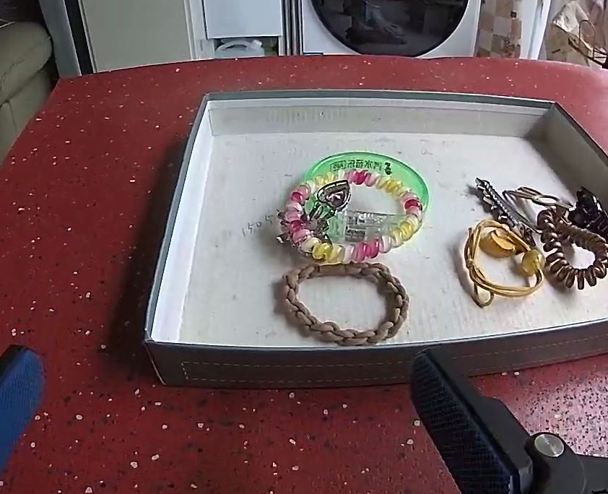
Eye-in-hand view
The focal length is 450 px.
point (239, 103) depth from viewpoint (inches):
12
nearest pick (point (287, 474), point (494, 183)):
point (287, 474)
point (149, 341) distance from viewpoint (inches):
6
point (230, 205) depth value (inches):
10
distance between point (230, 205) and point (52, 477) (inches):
7
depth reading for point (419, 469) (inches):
6
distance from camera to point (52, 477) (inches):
6
